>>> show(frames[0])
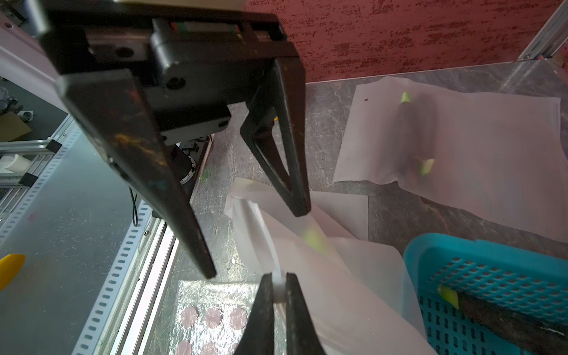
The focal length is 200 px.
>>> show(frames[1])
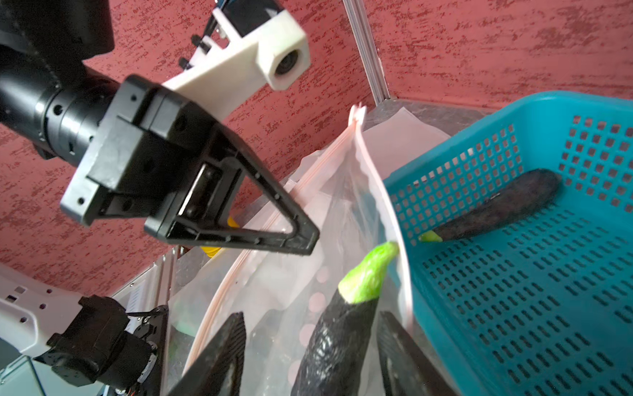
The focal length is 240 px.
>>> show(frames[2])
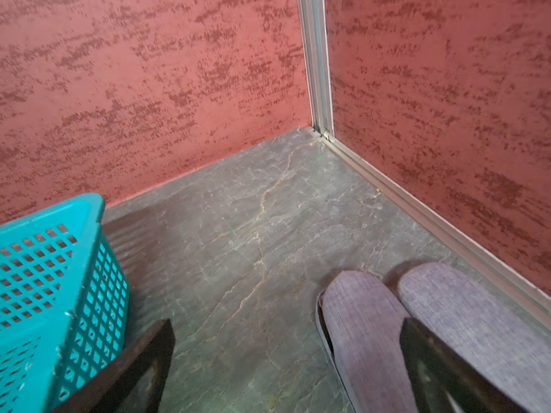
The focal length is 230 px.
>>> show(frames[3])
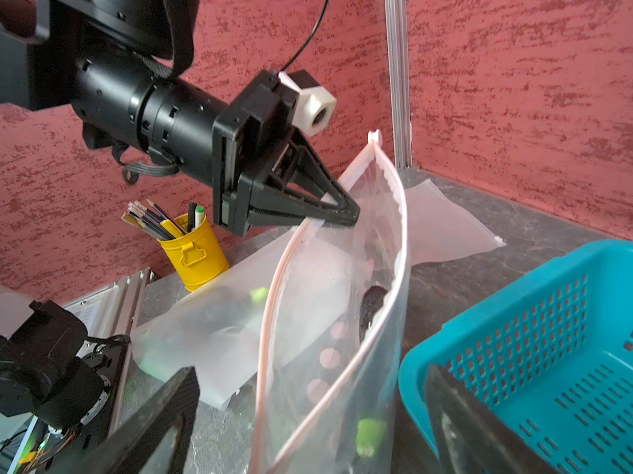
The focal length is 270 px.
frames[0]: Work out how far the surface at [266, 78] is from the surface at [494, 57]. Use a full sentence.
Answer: As the crow flies, the surface at [266, 78] to the surface at [494, 57] is 26.0 inches.
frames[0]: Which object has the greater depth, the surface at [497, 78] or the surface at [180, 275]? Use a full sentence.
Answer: As for the surface at [497, 78] and the surface at [180, 275], the farther away is the surface at [497, 78].
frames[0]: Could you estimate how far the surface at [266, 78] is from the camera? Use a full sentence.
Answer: The distance from the camera to the surface at [266, 78] is 4.5 inches.
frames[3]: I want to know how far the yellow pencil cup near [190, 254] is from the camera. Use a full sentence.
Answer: Measured from the camera, the yellow pencil cup near [190, 254] is 18.3 inches away.
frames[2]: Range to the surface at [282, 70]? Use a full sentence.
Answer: In camera coordinates, the surface at [282, 70] has a depth of 16.8 inches.
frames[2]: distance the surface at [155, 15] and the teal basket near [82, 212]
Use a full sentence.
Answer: The surface at [155, 15] and the teal basket near [82, 212] are 10.7 inches apart.
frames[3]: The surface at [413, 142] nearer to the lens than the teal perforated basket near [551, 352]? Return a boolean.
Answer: false
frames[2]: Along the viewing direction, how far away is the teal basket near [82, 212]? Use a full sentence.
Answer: The estimated depth of the teal basket near [82, 212] from the camera is 9.3 inches.
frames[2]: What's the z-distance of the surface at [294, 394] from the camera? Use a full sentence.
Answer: As far as I can tell, the surface at [294, 394] is 7.0 inches from the camera.
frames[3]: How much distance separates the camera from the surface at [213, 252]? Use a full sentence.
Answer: The range from the camera to the surface at [213, 252] is 19.7 inches.
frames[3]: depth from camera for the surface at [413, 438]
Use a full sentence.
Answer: The surface at [413, 438] sits 10.3 inches from the camera.
